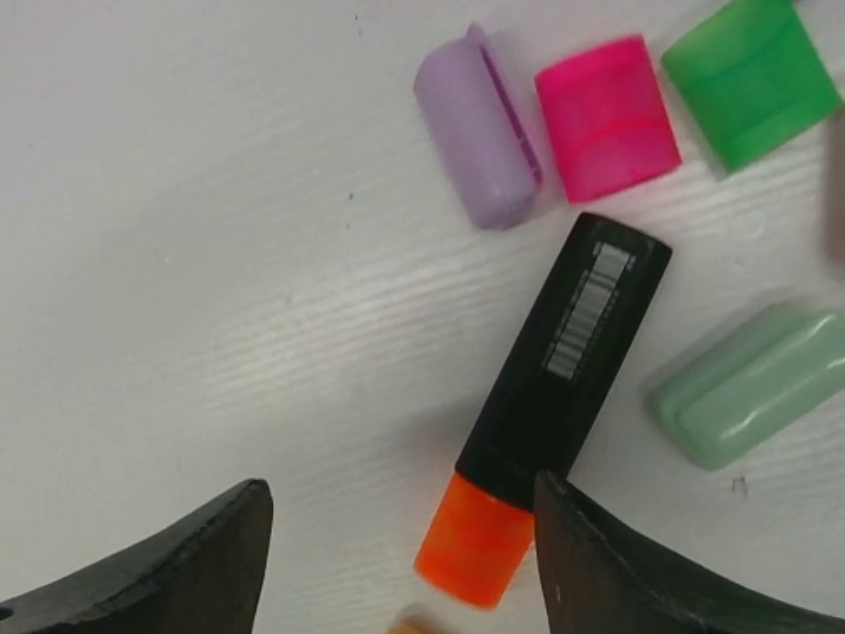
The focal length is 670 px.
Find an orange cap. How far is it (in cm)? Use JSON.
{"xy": [478, 540], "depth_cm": 17.4}
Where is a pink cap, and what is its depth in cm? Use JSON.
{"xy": [601, 99], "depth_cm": 14.8}
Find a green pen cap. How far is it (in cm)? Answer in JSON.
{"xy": [753, 83], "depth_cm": 13.8}
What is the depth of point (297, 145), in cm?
18.2
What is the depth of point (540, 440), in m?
0.165
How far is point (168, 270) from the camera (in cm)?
20.0
